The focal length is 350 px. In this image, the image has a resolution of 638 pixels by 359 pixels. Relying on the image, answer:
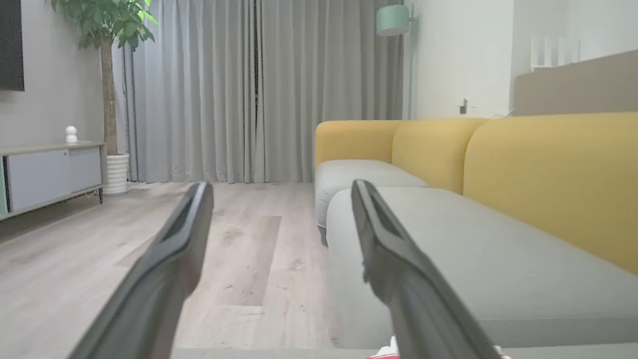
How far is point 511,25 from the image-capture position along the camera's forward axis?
5.936 feet

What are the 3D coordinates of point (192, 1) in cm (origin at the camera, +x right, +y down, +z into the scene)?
(-128.8, -182.7, 339.8)

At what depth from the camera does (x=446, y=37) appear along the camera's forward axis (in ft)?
8.441

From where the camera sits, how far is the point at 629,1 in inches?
58.03

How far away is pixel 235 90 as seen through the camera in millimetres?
3544

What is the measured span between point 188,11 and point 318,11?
52.53 inches

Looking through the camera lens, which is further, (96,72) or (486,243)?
(96,72)

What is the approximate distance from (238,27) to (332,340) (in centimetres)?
325.7

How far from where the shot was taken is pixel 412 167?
2.320 metres

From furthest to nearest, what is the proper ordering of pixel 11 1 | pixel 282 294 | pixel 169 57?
pixel 169 57
pixel 11 1
pixel 282 294

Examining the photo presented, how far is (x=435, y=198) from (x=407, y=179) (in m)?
0.542

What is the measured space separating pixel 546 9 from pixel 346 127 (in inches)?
56.71

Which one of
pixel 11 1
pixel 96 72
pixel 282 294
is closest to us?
pixel 282 294

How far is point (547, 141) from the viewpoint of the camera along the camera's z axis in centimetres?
114.7

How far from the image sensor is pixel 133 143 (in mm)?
3521

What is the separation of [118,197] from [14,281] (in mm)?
1645

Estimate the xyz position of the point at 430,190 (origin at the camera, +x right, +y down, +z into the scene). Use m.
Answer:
(0.474, 0.047, 1.574)

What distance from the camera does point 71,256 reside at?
156.8 cm

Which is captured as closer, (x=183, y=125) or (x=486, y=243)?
(x=486, y=243)

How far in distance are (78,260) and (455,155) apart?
1850 mm

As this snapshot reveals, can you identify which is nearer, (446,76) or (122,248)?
(122,248)

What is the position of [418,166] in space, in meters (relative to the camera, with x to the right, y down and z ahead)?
(0.600, -0.078, 2.210)

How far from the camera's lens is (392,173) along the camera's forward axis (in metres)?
2.121
